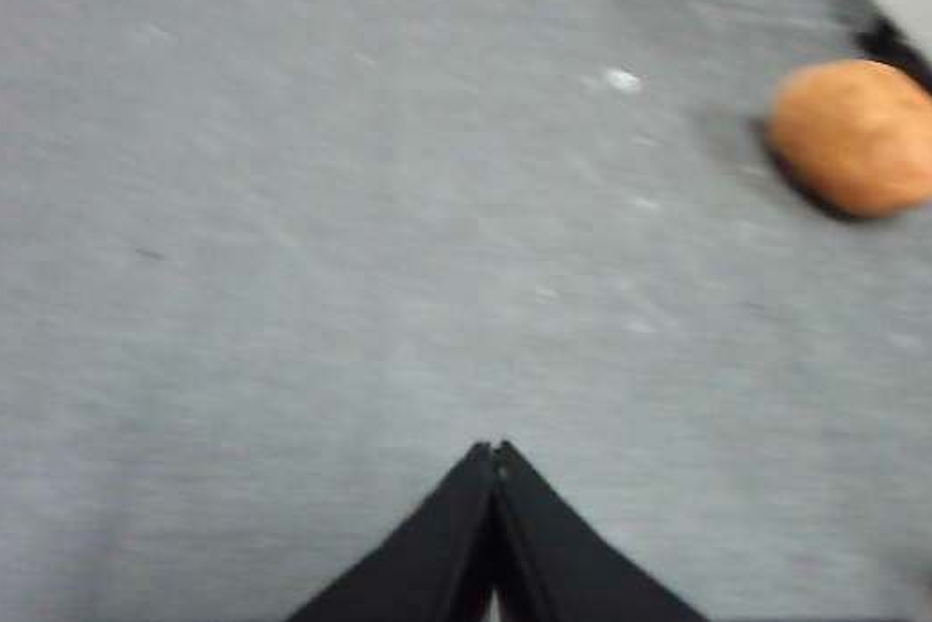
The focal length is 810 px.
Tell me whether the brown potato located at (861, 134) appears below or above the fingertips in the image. Above.
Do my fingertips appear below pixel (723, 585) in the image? No.
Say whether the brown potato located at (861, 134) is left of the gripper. No.
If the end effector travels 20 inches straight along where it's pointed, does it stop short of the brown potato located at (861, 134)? No.
